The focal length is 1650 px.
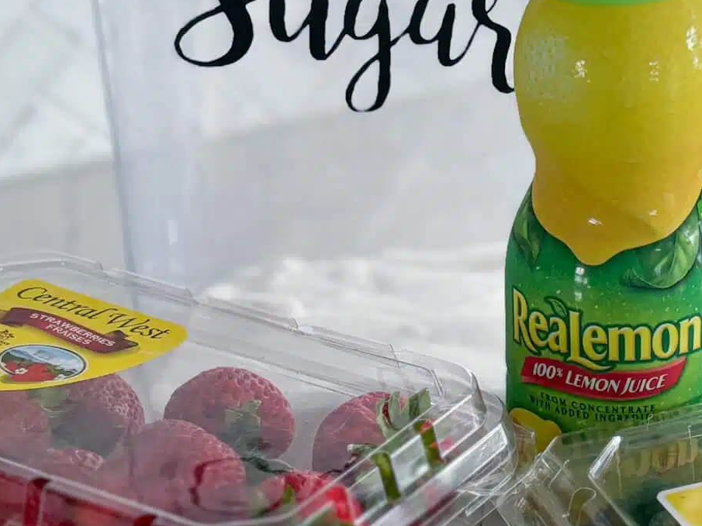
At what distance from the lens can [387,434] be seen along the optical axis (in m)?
0.65

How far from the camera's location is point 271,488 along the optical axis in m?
0.61

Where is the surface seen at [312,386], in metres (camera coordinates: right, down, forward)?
(-0.02, 0.05, 0.72)

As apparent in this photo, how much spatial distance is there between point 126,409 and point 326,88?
0.81 ft

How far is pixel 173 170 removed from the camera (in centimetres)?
90

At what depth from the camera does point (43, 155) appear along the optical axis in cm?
123

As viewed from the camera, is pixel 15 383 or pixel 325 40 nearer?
pixel 15 383

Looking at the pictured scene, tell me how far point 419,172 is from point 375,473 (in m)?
0.31

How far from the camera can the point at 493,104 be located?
2.83 feet

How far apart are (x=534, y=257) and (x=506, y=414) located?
0.08 meters

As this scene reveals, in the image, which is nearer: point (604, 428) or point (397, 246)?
point (604, 428)

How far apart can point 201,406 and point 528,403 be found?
0.14 m

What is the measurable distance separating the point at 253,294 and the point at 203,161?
0.08m

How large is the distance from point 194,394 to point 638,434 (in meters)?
0.18

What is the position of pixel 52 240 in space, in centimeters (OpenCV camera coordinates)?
(-20, -2, 116)

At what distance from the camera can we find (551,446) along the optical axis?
2.22ft

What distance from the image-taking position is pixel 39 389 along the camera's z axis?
0.69m

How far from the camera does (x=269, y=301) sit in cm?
92

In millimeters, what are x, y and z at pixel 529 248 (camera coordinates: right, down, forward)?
(75, -6, 697)

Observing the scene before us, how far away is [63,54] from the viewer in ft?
3.94

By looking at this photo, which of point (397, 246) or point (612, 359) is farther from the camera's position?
point (397, 246)
